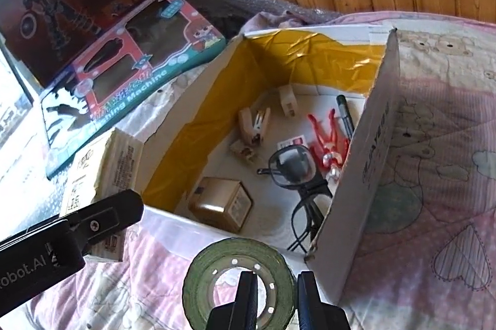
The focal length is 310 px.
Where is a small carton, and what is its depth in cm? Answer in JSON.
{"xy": [223, 201], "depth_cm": 32.4}
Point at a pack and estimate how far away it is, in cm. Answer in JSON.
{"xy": [103, 171], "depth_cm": 14.7}
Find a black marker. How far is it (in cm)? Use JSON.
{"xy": [345, 114], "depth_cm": 39.3}
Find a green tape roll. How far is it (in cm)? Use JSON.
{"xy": [203, 285], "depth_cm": 12.3}
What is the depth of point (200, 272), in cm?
12.4
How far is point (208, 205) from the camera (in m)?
0.33
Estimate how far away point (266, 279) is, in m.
0.12
